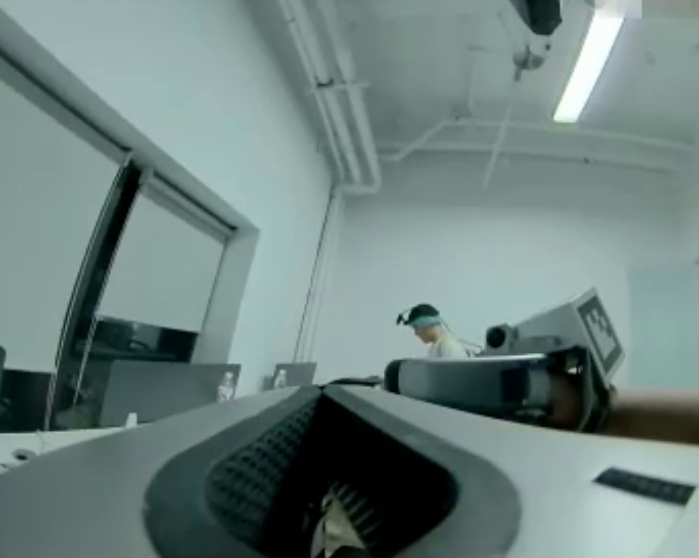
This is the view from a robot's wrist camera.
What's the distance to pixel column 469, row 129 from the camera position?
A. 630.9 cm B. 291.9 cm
B
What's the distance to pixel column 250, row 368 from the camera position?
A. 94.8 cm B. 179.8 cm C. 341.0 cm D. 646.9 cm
B
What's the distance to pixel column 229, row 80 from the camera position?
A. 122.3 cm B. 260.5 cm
A
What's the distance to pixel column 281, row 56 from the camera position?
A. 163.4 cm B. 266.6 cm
A
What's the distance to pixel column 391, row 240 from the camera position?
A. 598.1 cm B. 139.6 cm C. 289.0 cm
C
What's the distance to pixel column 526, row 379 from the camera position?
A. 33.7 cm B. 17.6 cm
B
